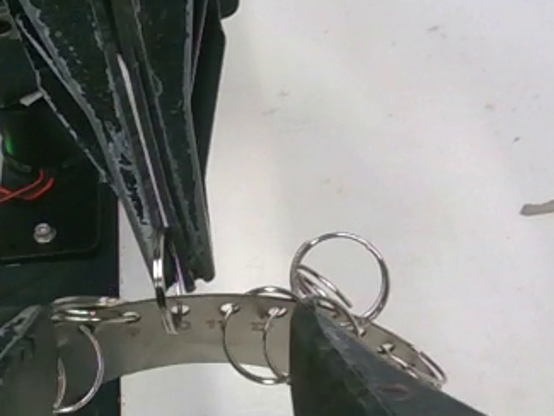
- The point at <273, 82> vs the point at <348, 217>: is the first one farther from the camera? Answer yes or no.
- yes
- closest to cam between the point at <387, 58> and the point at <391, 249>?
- the point at <391, 249>
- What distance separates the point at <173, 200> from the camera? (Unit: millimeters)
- 161 millimeters
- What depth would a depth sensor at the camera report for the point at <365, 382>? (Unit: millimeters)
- 102 millimeters
